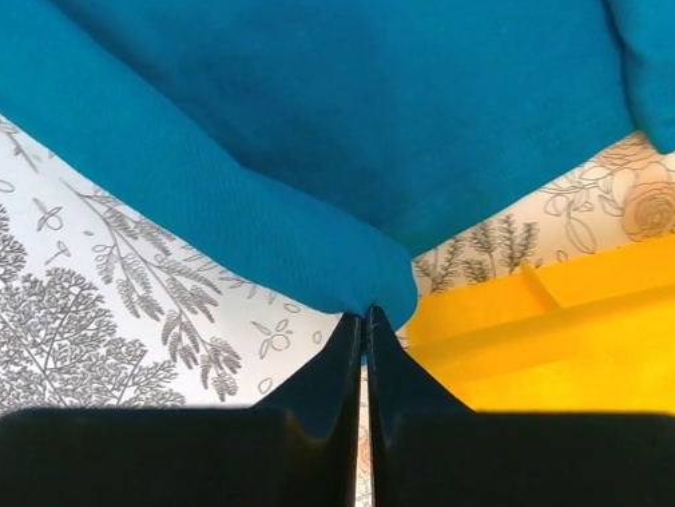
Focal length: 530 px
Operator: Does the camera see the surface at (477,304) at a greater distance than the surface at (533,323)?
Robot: Yep
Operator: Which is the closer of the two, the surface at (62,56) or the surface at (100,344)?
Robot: The surface at (62,56)
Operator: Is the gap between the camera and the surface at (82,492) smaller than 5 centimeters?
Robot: Yep
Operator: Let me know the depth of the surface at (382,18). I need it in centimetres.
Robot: Approximately 16.9 centimeters
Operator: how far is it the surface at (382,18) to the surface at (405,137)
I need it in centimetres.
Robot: Approximately 4.0 centimeters
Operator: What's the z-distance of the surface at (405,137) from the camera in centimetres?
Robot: Approximately 18.6 centimeters
